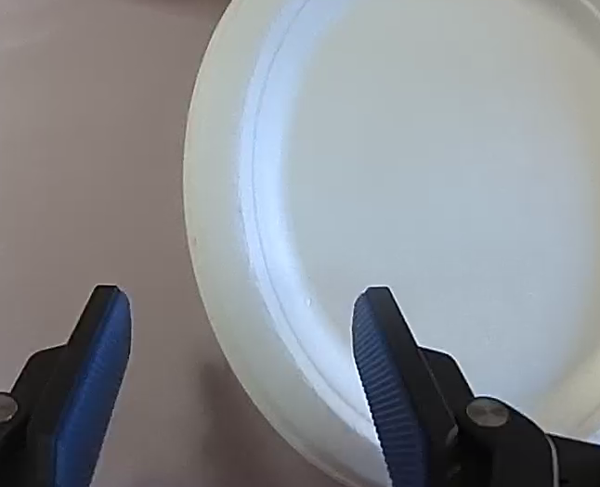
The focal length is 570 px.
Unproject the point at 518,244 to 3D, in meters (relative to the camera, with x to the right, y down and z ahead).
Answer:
(0.082, 0.002, 0.205)

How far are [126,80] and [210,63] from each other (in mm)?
32

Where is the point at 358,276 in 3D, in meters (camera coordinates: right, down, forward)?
(0.019, 0.011, 0.187)

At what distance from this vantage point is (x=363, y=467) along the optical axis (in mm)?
163

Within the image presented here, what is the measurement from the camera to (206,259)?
155 mm

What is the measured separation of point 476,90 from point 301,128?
0.240ft

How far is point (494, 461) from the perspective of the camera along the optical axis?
0.072 m

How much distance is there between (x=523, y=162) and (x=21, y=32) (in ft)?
0.613

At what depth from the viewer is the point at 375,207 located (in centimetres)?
18.9

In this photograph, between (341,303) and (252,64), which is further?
(341,303)

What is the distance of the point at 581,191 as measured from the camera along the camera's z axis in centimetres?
21.7

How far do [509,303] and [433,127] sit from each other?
0.233 feet

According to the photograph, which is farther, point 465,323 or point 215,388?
point 465,323

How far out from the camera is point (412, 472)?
82mm

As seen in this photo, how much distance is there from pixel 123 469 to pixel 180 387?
33 millimetres

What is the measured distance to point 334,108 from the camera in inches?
7.36

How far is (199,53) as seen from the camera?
177 millimetres

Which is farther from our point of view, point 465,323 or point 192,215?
point 465,323

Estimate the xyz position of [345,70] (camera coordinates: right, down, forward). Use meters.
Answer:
(0.016, -0.058, 0.188)

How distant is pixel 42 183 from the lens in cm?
16.1

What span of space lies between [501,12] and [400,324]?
0.535ft
